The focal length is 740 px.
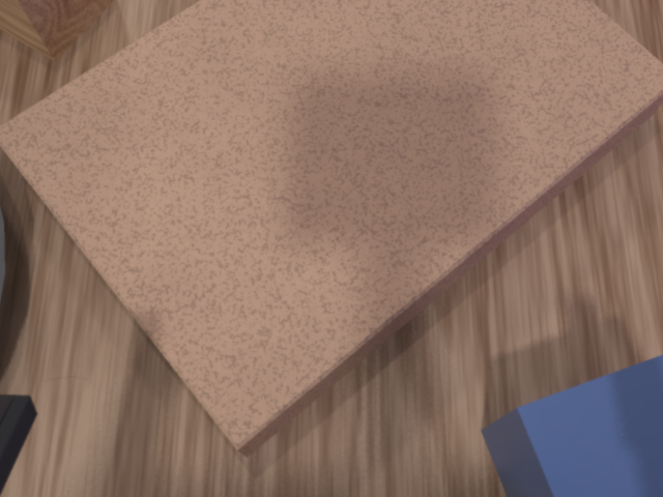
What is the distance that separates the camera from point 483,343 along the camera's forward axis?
0.183 meters

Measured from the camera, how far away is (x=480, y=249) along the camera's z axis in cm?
17.3

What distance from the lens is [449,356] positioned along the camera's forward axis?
18.2 cm

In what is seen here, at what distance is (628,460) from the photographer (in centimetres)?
13.7

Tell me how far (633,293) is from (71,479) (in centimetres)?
14.5

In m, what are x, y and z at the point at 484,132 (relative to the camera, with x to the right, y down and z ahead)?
(0.038, -0.029, 0.181)

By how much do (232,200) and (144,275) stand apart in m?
0.026

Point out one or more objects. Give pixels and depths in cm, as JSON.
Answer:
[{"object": "block", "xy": [607, 439], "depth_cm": 13.8}, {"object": "box", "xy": [320, 172], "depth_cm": 17.7}]

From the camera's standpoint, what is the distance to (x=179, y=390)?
0.589 ft

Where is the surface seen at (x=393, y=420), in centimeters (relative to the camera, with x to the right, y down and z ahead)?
(1.5, 4.1, 17.7)

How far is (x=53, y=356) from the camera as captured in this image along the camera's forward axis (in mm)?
183

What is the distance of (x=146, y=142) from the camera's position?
0.180 meters

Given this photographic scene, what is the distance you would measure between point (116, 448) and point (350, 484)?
5.5 cm

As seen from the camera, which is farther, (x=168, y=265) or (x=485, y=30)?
(x=485, y=30)

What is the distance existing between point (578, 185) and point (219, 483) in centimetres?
12.0

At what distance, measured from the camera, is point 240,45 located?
7.46 inches
